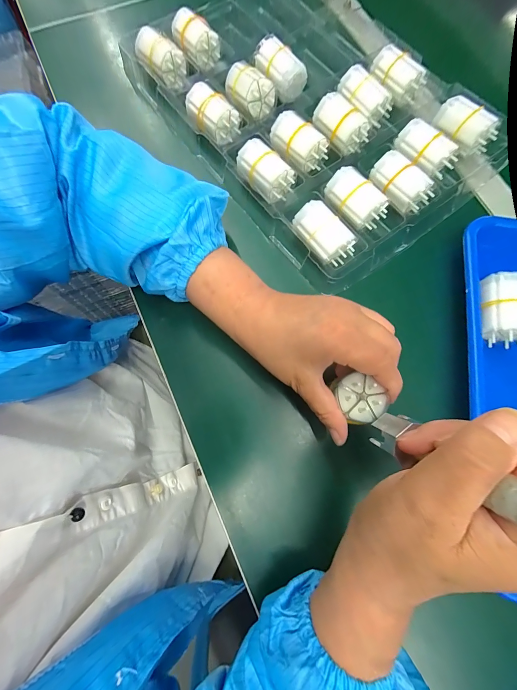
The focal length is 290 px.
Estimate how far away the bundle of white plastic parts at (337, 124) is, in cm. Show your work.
Opposite edges: (320, 100), (361, 146)
Real size ≈ 6.9 cm
Size in pixels = √((361 − 320)² + (146 − 100)²) = 62 px
Depth = focal length × real size ÷ size in pixels = 290 × 6.9 ÷ 62 = 32.3 cm
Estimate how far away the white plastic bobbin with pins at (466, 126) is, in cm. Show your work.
Opposite edges: (443, 103), (493, 140)
Real size ≈ 6.8 cm
Size in pixels = √((493 − 443)² + (140 − 103)²) = 62 px
Depth = focal length × real size ÷ size in pixels = 290 × 6.8 ÷ 62 = 31.8 cm
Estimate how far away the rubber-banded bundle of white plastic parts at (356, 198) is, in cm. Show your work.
Opposite edges: (336, 171), (385, 217)
Real size ≈ 6.9 cm
Size in pixels = √((385 − 336)² + (217 − 171)²) = 67 px
Depth = focal length × real size ÷ size in pixels = 290 × 6.9 ÷ 67 = 29.9 cm
